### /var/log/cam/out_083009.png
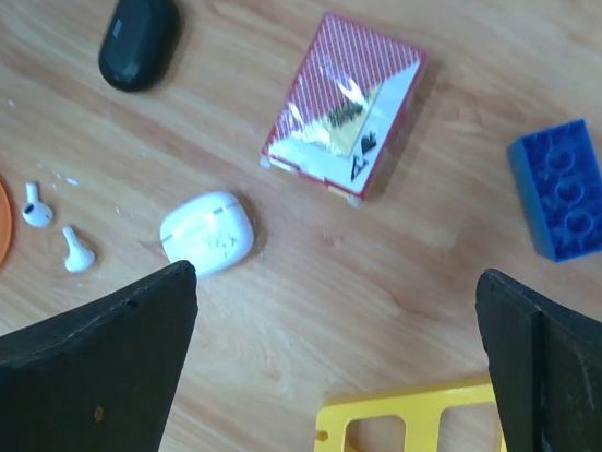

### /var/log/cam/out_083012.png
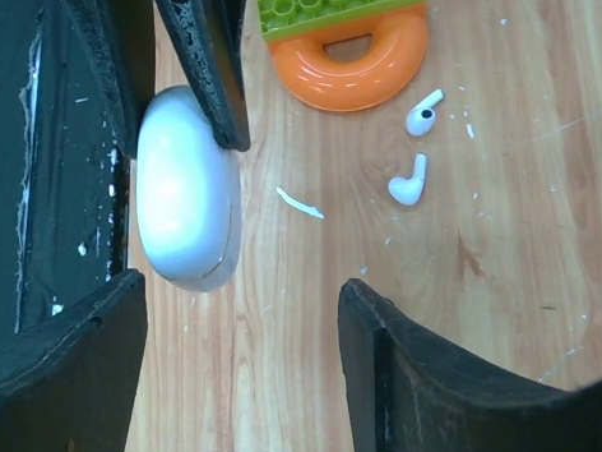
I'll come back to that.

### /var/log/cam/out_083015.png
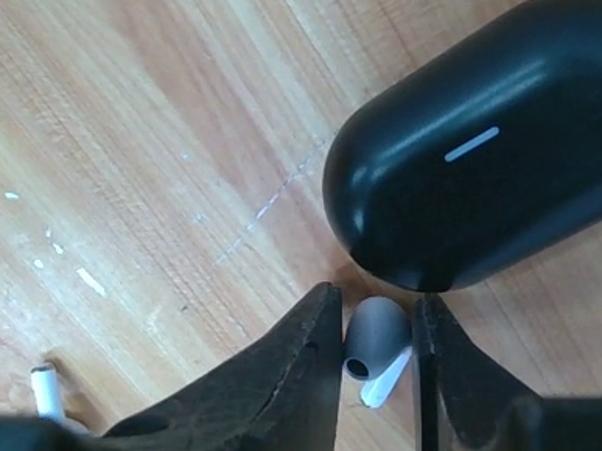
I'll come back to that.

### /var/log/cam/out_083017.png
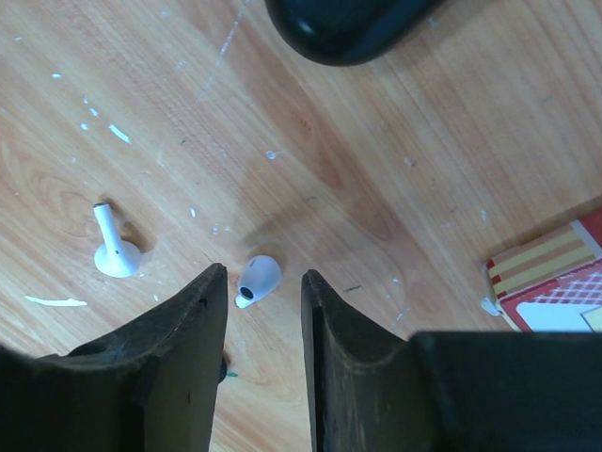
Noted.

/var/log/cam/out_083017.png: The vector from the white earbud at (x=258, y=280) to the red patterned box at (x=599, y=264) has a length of 108 mm.
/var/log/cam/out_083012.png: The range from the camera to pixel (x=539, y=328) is 295 mm.
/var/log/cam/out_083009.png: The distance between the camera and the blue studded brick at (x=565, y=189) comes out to 213 mm.
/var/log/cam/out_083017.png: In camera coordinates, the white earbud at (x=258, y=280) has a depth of 153 mm.
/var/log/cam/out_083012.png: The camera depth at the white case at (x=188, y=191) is 128 mm.
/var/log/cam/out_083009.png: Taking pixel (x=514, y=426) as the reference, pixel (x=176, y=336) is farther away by 25 mm.
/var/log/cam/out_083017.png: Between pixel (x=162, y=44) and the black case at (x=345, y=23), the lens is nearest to the black case at (x=345, y=23).
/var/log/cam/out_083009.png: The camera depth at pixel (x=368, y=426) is 281 mm.
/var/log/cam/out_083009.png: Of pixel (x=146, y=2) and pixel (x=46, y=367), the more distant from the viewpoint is pixel (x=146, y=2).
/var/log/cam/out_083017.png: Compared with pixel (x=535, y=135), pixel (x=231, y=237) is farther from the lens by 36 mm.
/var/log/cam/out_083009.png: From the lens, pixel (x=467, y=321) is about 266 mm away.
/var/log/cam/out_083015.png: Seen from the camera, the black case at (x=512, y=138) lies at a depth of 103 mm.
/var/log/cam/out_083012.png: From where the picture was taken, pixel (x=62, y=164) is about 360 mm away.
